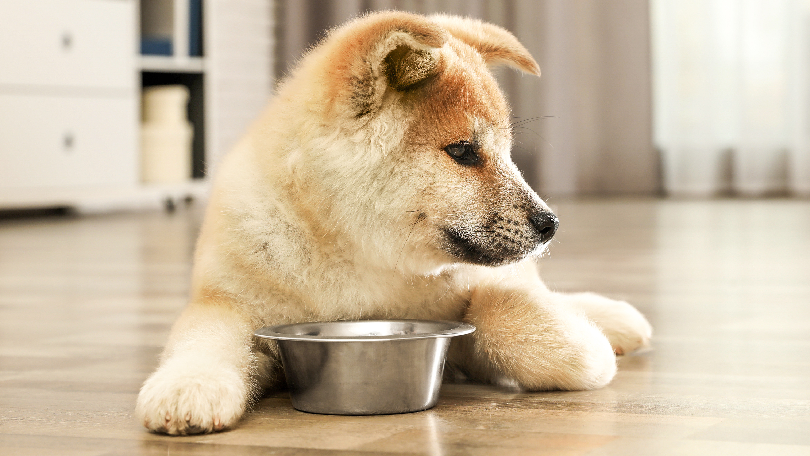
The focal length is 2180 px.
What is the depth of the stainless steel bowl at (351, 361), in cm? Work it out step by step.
Opposite edges: (254, 332), (472, 332)
True size ≈ 17.0 cm
Apparent size = 472 - 254 = 218 px
Depth = focal length × true size / apparent size = 2180 × 17.0 / 218 = 170.0 cm
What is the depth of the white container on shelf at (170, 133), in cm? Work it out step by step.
Opposite edges: (166, 85), (168, 183)
True size ≈ 24.1 cm
Apparent size = √((168 - 166)² + (183 - 85)²) = 98 px
Depth = focal length × true size / apparent size = 2180 × 24.1 / 98 = 536.1 cm
